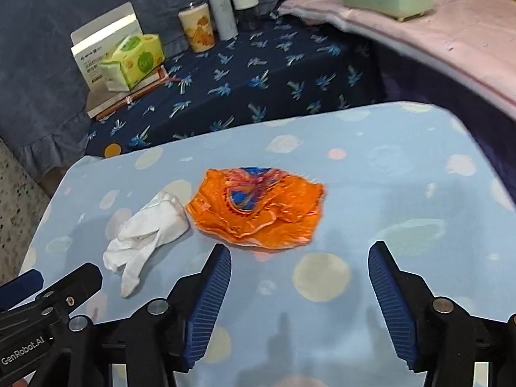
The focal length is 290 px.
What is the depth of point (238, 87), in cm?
54.8
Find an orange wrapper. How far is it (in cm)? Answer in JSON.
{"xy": [270, 208], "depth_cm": 25.0}
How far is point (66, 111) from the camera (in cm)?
62.3
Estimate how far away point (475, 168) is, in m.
0.28
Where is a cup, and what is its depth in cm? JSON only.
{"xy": [195, 16], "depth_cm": 66.6}
